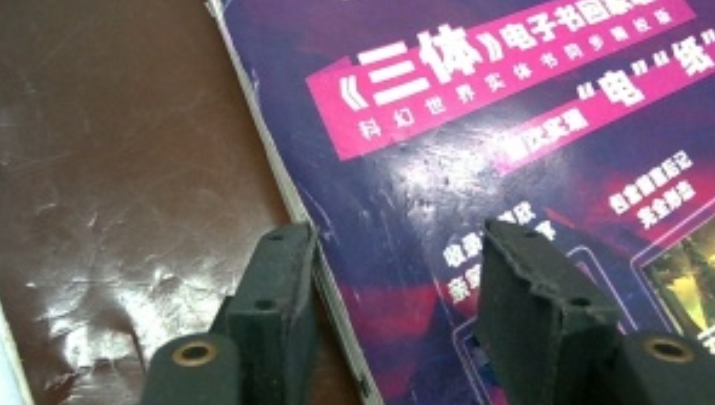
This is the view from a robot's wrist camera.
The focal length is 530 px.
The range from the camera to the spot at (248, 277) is 76 mm.
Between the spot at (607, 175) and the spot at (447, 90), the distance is 42 mm.
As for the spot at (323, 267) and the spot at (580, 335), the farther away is the spot at (323, 267).
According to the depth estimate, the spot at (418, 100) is 121 mm from the camera.
